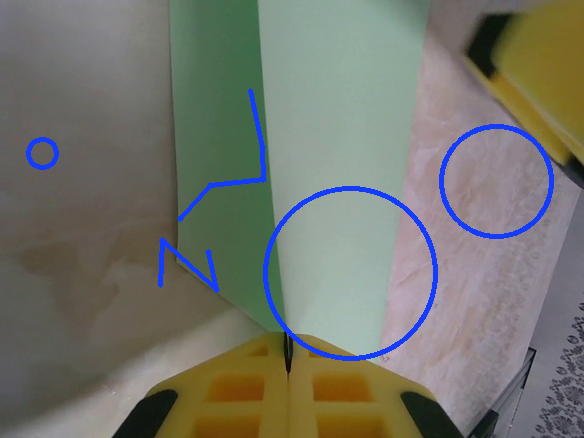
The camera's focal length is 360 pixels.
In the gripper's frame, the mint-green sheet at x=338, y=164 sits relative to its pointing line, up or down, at 37 mm up.
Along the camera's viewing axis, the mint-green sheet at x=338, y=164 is 120 mm out.
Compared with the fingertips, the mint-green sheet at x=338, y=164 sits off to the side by 16 mm right.
